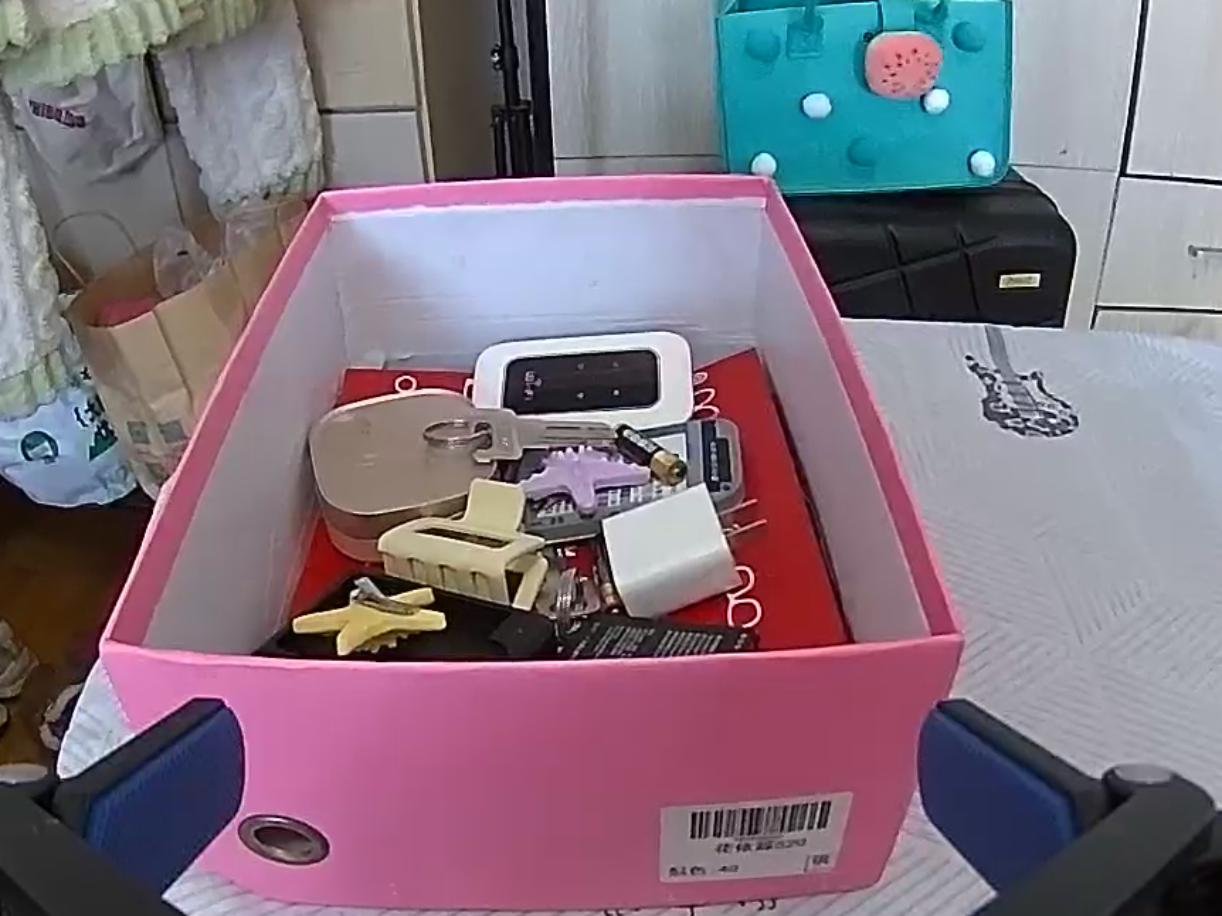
Measured across, the pink box comes to 215 mm.
From where the picture was taken, the pink box is about 261 mm away.
